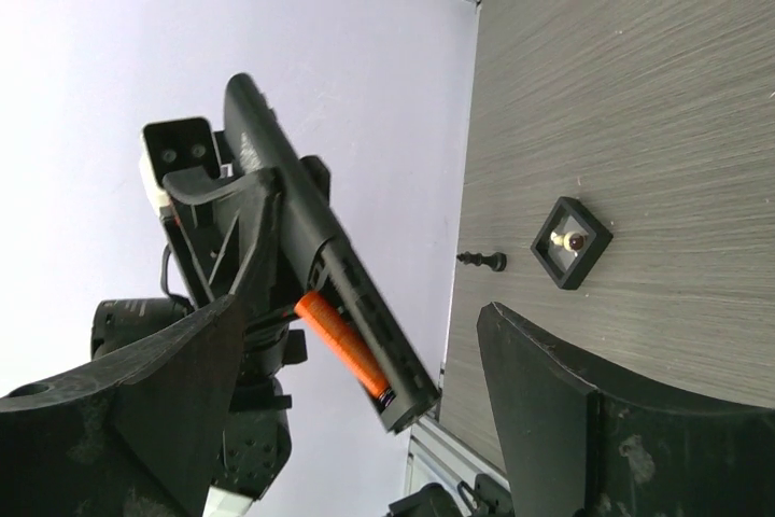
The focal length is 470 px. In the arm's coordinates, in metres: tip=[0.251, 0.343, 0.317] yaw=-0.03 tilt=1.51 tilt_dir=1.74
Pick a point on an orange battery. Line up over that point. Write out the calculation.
Orange battery: at (318, 312)
Spot straight below the gripper: (360, 312)
Gap right in the picture ≈ -0.015 m
Gap up in the picture ≈ 0.004 m
Picture right, in the arm's axes = (cos(yaw), sin(yaw)) = (cos(-0.03), sin(-0.03)) = (1.000, -0.030)
Picture up, in the arm's axes = (-sin(yaw), cos(yaw)) = (0.030, 1.000)
Move = gap right * picture right + gap up * picture up = -0.015 * (1.000, -0.030) + 0.004 * (0.030, 1.000) = (-0.015, 0.004) m
New position = tip + move = (0.251, 0.343) + (-0.015, 0.004) = (0.236, 0.347) m
Length of the move = sqrt((-0.015)^2 + 0.004^2) = 0.016 m
Lined up before moving (within 0.02 m)? 0.016 < 0.02, so yes
